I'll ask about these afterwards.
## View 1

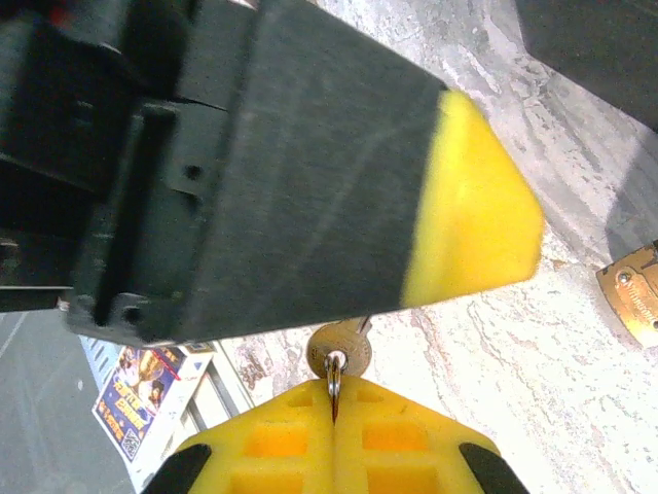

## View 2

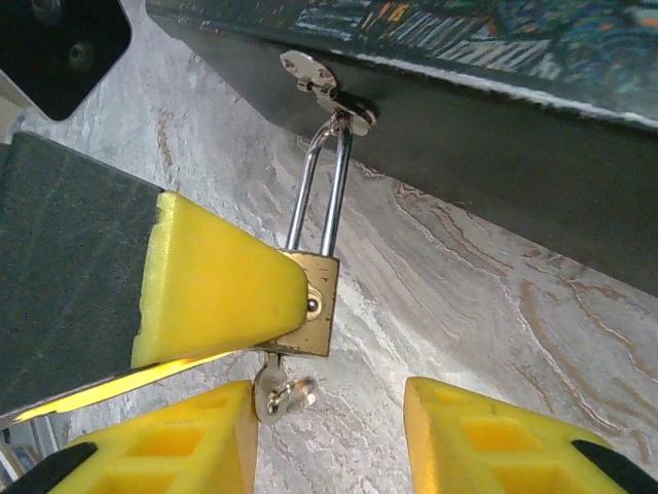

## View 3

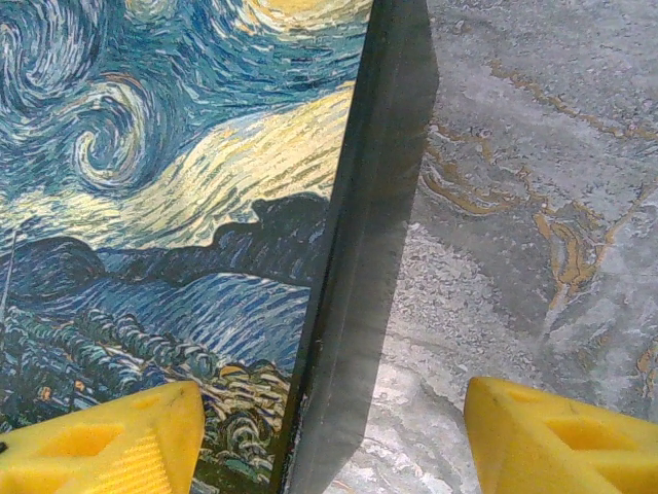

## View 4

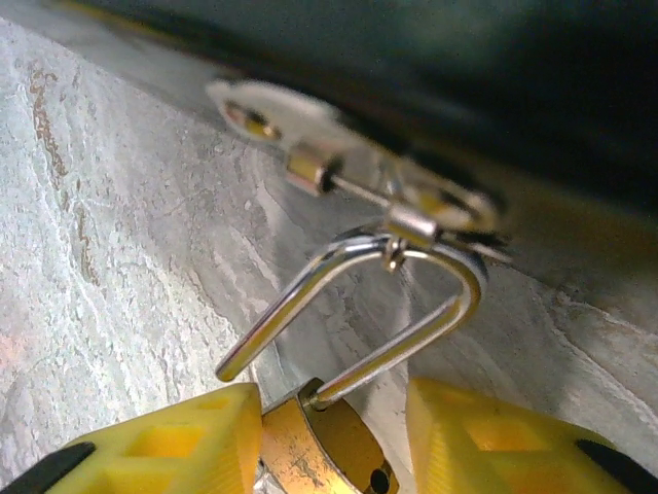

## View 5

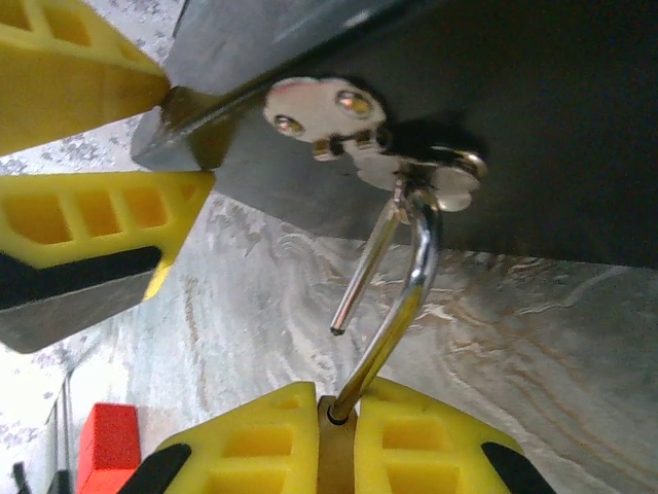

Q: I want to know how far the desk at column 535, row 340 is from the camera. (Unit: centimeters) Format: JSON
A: {"answer_cm": 9.8}
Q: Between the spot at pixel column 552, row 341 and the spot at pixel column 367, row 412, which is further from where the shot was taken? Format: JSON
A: {"answer": "spot at pixel column 552, row 341"}
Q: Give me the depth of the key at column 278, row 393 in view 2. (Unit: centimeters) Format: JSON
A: {"answer_cm": 9.6}
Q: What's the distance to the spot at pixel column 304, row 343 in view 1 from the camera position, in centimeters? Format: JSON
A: {"answer_cm": 22.1}
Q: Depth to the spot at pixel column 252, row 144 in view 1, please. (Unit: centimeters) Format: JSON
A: {"answer_cm": 6.0}
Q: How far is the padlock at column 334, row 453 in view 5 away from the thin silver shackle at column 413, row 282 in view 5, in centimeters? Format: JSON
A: {"answer_cm": 3.7}
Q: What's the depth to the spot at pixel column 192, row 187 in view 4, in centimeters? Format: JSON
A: {"answer_cm": 13.8}
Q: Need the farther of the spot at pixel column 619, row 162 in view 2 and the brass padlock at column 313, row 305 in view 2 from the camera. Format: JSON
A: {"answer": "brass padlock at column 313, row 305 in view 2"}
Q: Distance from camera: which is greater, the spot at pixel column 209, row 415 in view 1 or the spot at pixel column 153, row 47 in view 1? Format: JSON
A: {"answer": "spot at pixel column 209, row 415 in view 1"}
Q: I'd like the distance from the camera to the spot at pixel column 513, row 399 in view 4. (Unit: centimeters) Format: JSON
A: {"answer_cm": 8.9}
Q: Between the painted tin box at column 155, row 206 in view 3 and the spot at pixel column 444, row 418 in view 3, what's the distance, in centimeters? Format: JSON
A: {"answer_cm": 12.8}
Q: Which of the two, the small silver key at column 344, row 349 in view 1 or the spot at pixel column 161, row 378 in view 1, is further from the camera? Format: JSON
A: {"answer": "spot at pixel column 161, row 378 in view 1"}
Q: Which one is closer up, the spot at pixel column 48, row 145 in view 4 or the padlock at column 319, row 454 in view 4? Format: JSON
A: {"answer": "padlock at column 319, row 454 in view 4"}
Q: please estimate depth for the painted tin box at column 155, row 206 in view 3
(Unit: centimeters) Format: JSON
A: {"answer_cm": 10.7}
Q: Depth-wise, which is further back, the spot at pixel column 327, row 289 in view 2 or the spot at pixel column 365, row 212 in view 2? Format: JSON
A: {"answer": "spot at pixel column 365, row 212 in view 2"}
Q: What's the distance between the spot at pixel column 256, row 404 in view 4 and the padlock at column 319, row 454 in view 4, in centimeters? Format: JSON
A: {"answer_cm": 1.7}
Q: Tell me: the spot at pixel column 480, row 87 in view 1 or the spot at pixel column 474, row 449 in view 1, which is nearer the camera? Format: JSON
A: {"answer": "spot at pixel column 474, row 449 in view 1"}
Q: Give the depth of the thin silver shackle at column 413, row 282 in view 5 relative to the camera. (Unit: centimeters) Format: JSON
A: {"answer_cm": 6.3}
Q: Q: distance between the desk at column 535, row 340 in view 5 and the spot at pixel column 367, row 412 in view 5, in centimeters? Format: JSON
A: {"answer_cm": 5.1}
